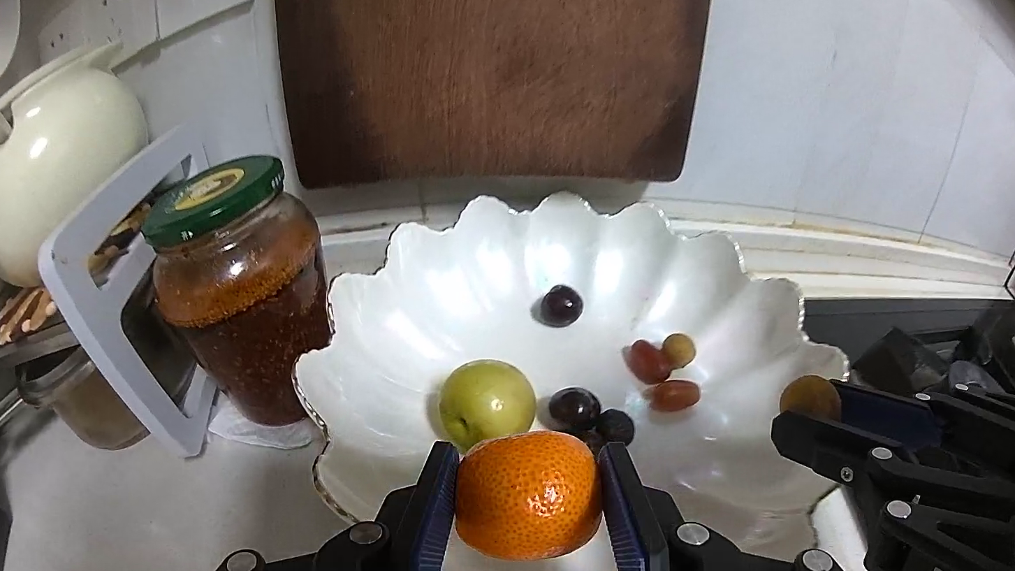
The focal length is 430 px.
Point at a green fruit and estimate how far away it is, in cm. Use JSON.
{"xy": [488, 398], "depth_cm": 19.7}
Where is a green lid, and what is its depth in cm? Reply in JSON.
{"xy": [216, 202], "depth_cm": 14.6}
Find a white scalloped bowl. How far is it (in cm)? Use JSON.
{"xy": [422, 295], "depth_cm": 26.5}
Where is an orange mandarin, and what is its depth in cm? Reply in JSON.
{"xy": [528, 495], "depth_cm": 10.6}
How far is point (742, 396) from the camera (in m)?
0.24
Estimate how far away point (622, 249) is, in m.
0.31
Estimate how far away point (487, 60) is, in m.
0.21
